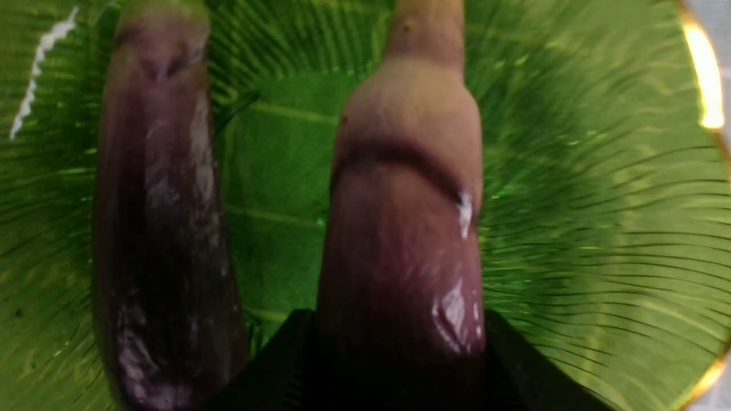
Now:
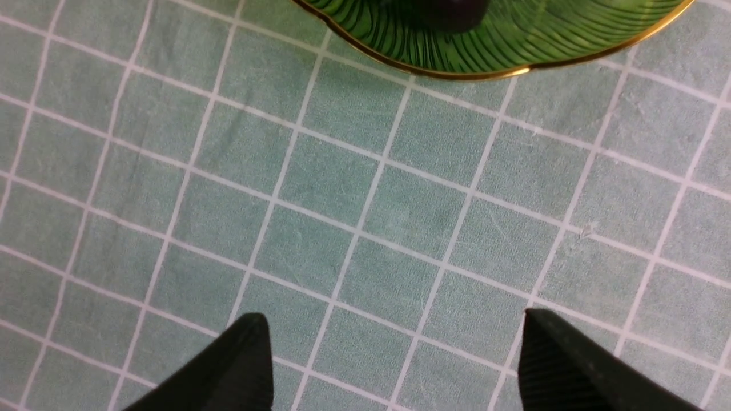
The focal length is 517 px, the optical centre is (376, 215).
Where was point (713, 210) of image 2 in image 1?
out of view
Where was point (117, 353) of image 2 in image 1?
out of view
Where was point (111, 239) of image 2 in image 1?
out of view
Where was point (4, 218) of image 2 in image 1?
out of view
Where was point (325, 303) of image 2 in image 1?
out of view
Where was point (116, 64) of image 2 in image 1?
out of view
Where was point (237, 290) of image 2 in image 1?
out of view
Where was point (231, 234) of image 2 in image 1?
out of view
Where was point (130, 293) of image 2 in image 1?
out of view
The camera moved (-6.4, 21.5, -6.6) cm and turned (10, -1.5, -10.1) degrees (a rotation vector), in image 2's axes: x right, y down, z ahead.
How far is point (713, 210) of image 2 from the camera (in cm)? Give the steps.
Same point in image 1: out of view, so can't triangulate
Estimated depth ≈ 25.3 cm
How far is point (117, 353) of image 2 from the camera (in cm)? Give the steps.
Same point in image 1: out of view, so can't triangulate
Estimated depth ≈ 28.7 cm
